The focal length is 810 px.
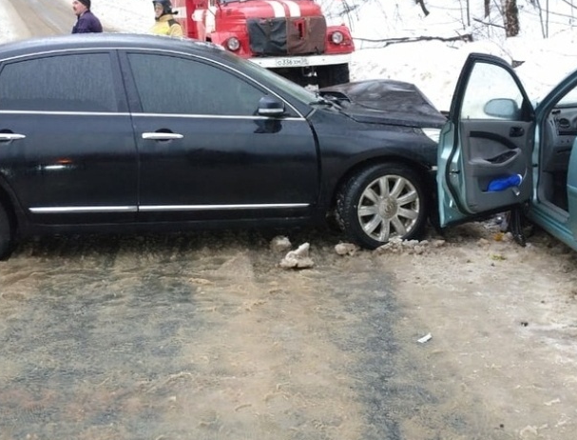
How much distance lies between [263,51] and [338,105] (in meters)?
6.82

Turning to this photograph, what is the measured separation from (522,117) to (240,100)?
202cm

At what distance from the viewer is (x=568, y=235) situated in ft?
17.1

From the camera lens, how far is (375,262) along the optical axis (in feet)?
18.8

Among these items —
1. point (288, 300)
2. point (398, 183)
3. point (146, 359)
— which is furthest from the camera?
point (398, 183)

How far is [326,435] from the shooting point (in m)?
3.45

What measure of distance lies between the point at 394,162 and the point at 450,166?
0.58m

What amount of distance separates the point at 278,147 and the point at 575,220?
2.09 m

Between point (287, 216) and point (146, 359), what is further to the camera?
point (287, 216)

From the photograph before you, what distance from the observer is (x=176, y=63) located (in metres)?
5.82

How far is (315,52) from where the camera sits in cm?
1307

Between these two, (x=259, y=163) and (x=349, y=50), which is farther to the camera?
(x=349, y=50)

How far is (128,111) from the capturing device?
18.8 feet

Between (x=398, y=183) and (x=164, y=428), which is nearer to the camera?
(x=164, y=428)

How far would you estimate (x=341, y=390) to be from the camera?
12.6 ft

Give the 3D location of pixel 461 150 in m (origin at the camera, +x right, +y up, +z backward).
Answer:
(1.17, 0.47, -5.45)

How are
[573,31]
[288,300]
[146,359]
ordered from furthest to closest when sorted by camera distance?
[573,31]
[288,300]
[146,359]

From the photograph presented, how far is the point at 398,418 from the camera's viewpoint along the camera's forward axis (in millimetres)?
3580

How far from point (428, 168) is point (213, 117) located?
1627 millimetres

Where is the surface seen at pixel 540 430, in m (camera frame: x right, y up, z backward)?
(1.07, -0.90, -3.45)

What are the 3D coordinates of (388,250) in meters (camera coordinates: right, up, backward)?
(0.73, -0.22, -5.91)

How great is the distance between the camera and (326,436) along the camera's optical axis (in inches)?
135

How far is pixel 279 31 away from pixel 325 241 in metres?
7.28
